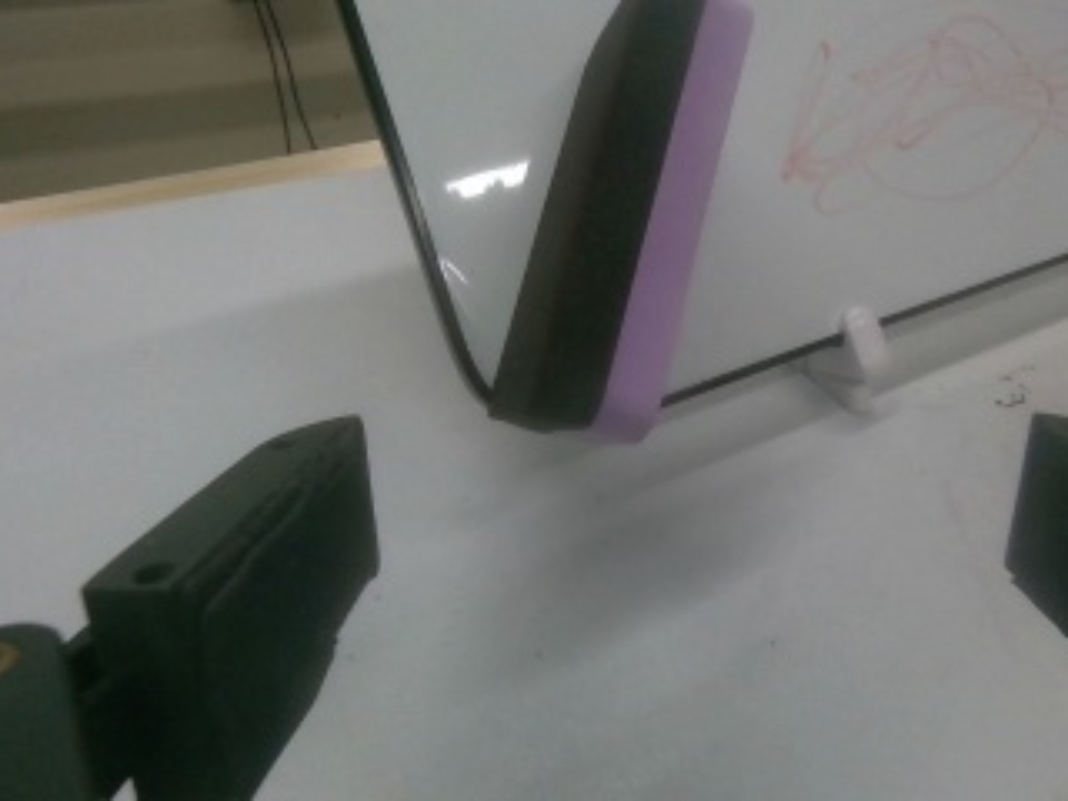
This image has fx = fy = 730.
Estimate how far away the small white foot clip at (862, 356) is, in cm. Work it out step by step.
Actual size ≈ 2.6 cm
Endpoints: (832, 393), (882, 334)
Size in pixels = √((882 − 832)² + (393 − 334)²) = 77 px
Depth = focal length × actual size / size in pixels = 730 × 2.6 / 77 = 24.6 cm
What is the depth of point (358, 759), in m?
0.159
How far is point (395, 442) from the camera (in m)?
0.235
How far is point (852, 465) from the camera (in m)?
0.227
